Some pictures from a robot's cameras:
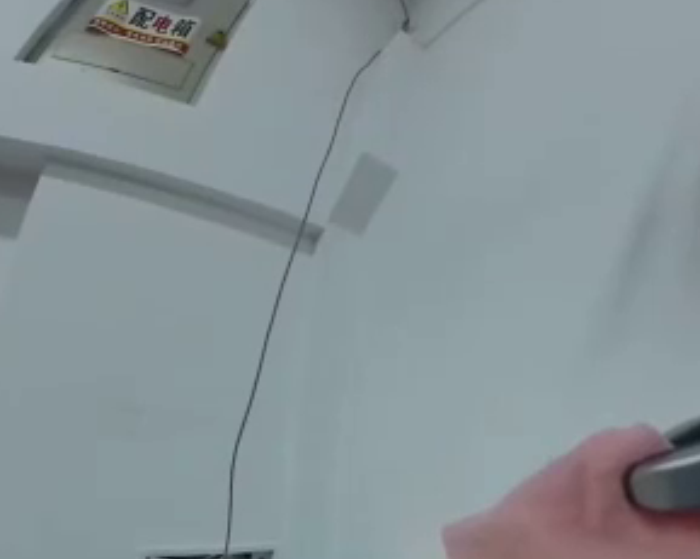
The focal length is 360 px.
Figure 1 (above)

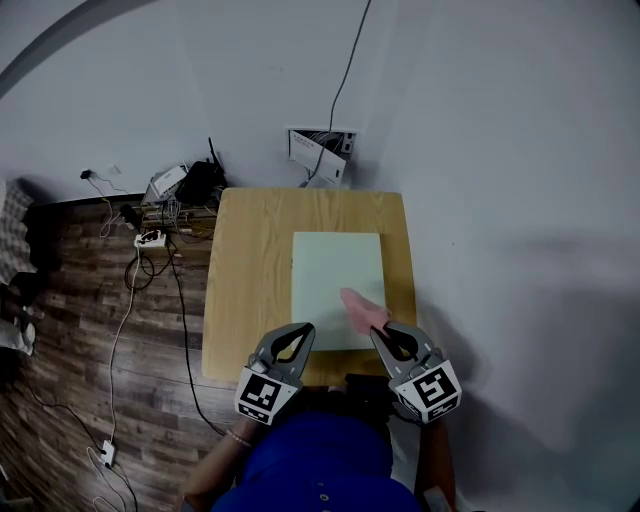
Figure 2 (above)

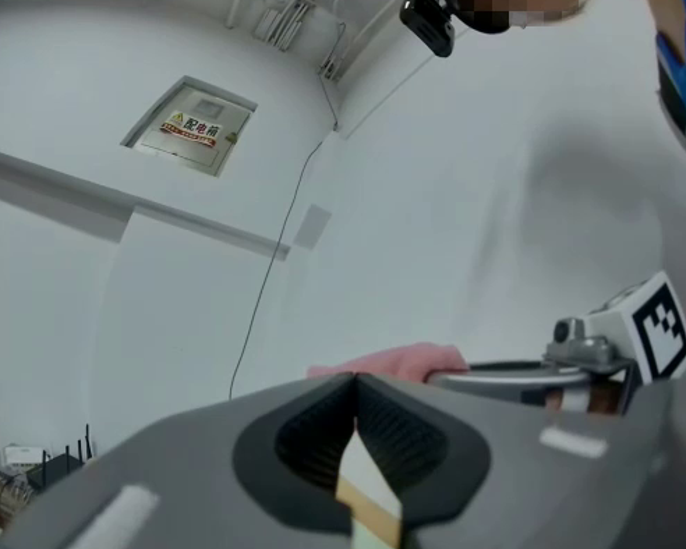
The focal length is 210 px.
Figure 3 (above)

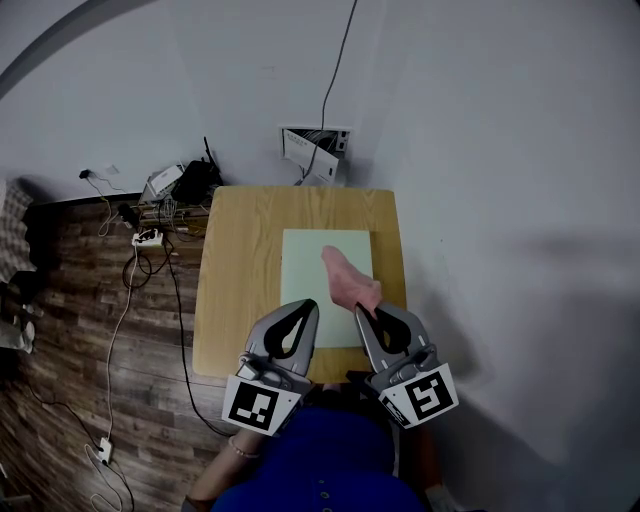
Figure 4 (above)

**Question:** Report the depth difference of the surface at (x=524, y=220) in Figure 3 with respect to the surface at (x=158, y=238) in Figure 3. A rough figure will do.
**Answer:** I'd say -36 centimeters.

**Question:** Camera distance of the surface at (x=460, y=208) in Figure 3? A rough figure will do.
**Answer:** About 39 centimeters.

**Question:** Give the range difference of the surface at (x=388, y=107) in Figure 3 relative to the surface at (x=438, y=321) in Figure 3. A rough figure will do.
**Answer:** About 36 centimeters further away.

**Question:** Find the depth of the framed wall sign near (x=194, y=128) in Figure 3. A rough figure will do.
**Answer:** Estimated at 74 centimeters.

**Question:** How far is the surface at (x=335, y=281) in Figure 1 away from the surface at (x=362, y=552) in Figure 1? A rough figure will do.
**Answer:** approx 63 centimeters

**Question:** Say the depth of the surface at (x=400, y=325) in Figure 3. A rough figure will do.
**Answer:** Looks like 44 centimeters.

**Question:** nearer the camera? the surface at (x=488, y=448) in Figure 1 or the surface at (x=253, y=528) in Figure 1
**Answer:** The surface at (x=488, y=448) in Figure 1 is in front.

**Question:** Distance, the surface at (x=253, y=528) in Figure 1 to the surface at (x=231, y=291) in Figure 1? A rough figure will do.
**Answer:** ~55 centimeters

